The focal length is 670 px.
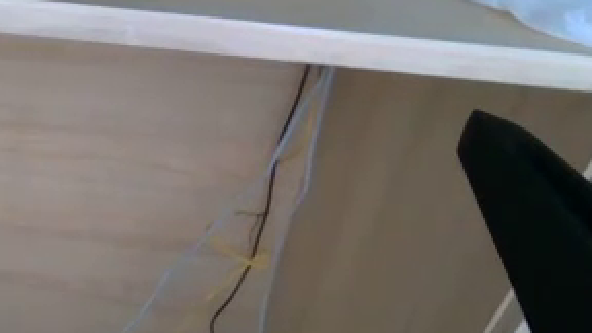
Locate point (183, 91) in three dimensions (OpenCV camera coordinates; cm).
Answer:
(-14.1, -9.0, 82.4)

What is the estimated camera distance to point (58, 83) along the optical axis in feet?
2.60

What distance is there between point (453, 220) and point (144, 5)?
1.031ft

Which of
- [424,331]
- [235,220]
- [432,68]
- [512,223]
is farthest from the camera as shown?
[235,220]

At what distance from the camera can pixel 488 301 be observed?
0.48 m

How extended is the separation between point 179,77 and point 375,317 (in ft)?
1.19

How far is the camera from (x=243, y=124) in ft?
2.83

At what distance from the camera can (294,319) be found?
0.89 metres

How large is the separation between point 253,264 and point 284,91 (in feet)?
0.94

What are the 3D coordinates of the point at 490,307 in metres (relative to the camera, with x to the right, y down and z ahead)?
(0.123, 0.094, 0.478)

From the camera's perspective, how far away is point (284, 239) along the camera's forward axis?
964mm

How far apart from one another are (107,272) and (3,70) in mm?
372

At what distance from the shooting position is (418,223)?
0.59 metres

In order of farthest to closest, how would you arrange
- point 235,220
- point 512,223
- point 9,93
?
point 235,220 > point 9,93 > point 512,223

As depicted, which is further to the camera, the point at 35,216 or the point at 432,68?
the point at 35,216

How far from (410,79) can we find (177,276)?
1.746 ft

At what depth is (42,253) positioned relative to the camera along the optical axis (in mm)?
964

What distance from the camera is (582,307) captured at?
4.07 inches

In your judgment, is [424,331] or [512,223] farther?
[424,331]

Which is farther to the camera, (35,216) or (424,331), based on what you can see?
(35,216)

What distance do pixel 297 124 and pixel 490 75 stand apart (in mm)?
505

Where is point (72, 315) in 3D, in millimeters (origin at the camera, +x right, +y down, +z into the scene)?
(-366, 249, 1055)

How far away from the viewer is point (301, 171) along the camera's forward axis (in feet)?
2.93
